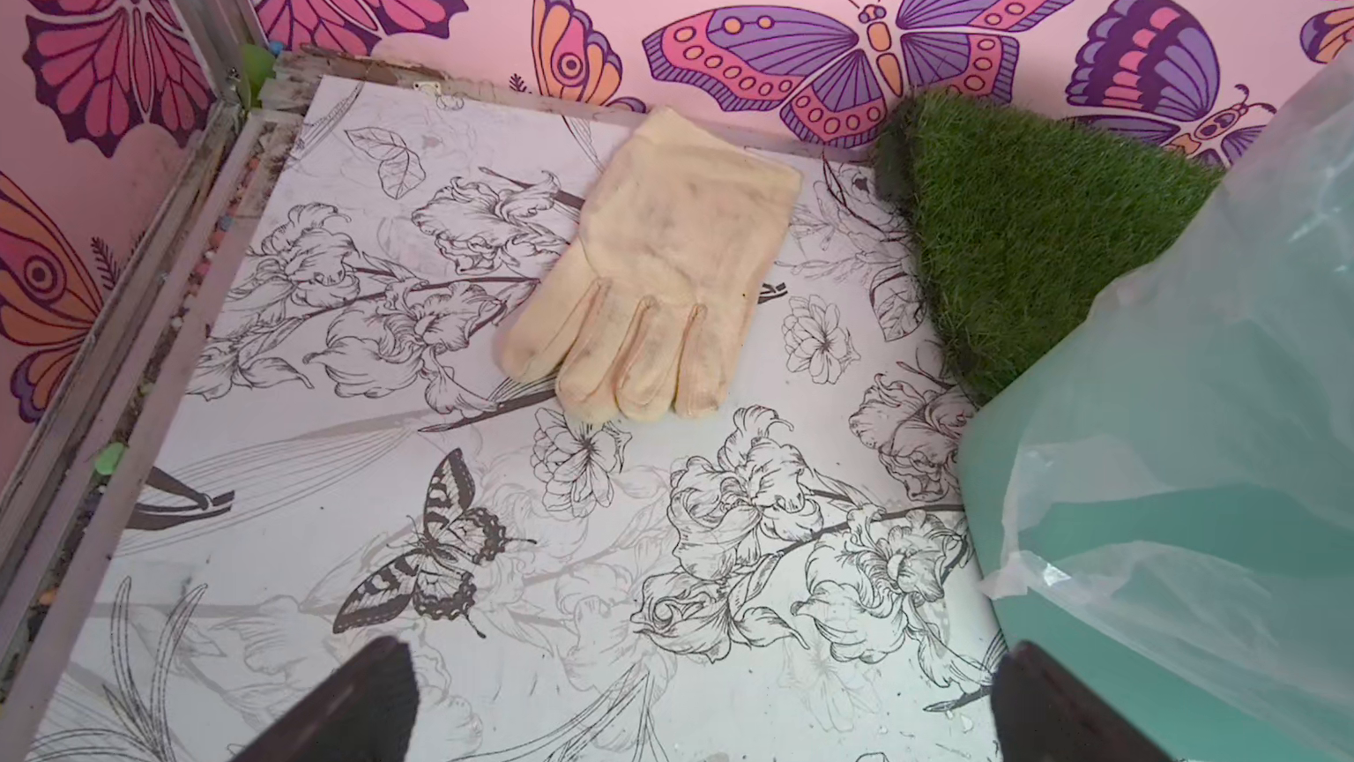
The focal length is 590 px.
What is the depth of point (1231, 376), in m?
0.176
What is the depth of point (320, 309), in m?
0.343
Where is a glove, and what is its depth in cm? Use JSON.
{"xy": [659, 267], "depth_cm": 39.6}
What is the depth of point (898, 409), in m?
0.397
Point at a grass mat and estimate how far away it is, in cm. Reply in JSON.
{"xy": [1024, 233], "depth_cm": 45.9}
